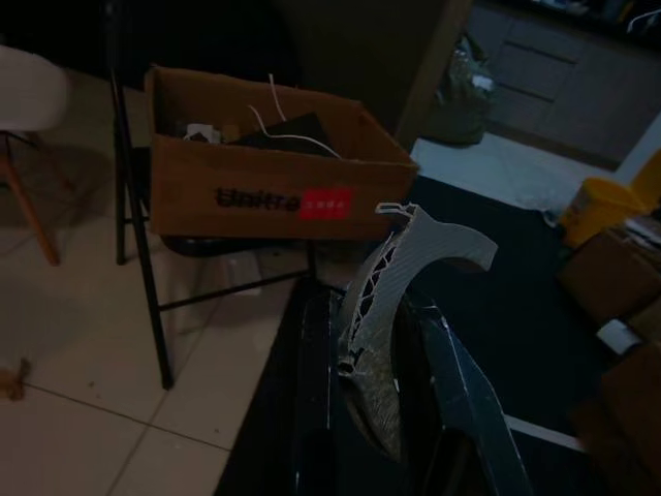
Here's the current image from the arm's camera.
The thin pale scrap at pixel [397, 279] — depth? 0.087m from the camera.
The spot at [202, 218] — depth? 0.702m from the camera.
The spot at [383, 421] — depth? 0.082m from the camera.
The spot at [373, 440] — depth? 0.083m from the camera.
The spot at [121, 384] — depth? 0.903m from the camera.
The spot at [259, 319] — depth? 1.123m from the camera.
